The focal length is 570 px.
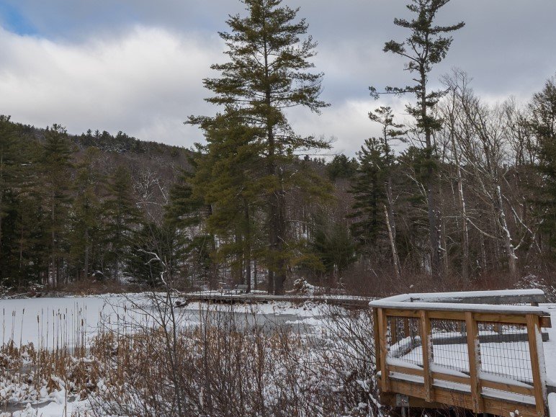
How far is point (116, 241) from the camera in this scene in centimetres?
4237

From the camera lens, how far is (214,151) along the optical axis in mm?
26719

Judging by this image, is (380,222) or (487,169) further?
(380,222)

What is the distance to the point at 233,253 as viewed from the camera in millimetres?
26199

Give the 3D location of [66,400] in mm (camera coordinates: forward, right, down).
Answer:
(9675, -3679, 3318)

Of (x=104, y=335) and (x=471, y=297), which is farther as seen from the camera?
(x=104, y=335)

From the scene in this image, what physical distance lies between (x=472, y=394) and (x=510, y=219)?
96.9 feet

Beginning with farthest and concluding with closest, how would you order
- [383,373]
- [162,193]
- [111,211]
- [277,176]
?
[162,193]
[111,211]
[277,176]
[383,373]

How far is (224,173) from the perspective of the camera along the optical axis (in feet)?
85.0

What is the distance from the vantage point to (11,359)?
42.1 feet

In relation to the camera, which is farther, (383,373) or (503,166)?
(503,166)

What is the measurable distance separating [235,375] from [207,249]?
80.9 feet

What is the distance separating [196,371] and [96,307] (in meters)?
19.6

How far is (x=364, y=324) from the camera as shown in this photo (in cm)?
1094

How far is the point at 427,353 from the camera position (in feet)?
24.4

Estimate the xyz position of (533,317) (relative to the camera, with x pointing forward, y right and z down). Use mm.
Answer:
(6231, 2616, 1134)

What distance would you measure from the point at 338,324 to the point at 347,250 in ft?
86.2

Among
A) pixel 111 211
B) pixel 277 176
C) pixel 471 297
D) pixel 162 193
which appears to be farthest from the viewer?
pixel 162 193

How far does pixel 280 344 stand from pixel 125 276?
118ft

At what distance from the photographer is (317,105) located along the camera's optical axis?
2646cm

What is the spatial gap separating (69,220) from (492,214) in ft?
92.7

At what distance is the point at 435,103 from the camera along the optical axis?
2874 cm

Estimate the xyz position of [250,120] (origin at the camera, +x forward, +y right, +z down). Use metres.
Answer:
(25.74, -1.35, -3.97)
